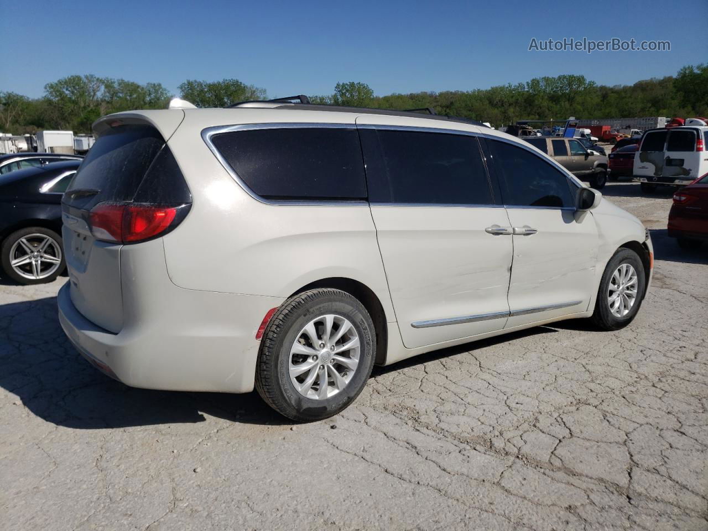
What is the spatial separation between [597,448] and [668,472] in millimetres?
352

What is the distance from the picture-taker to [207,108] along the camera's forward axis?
342 cm

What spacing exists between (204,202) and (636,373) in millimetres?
3310

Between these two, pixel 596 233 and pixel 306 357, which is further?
pixel 596 233

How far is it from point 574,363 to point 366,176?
2235 millimetres

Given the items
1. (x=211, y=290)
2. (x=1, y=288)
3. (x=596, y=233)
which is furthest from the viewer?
(x=1, y=288)

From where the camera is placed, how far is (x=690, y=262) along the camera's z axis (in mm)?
8648

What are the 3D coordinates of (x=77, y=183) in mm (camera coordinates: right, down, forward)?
(-1723, -509, 3650)

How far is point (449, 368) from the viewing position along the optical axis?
14.3 ft

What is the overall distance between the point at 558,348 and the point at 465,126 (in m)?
1.98

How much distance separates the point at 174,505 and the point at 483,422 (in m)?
1.79

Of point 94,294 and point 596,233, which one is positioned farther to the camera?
point 596,233

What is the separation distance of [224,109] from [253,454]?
193 cm

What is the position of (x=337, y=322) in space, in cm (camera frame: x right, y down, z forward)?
(-10, 33, 342)

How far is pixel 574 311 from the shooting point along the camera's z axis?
4.90 meters

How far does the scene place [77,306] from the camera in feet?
11.4

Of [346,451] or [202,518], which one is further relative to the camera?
[346,451]

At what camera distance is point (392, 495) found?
9.04ft

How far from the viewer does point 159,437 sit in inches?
130

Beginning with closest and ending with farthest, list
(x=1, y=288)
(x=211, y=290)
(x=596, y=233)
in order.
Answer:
(x=211, y=290)
(x=596, y=233)
(x=1, y=288)

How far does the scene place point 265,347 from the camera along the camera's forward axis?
317 cm

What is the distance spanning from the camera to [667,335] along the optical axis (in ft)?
17.0

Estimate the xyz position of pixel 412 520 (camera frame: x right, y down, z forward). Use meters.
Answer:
(0.26, 1.12, 2.57)
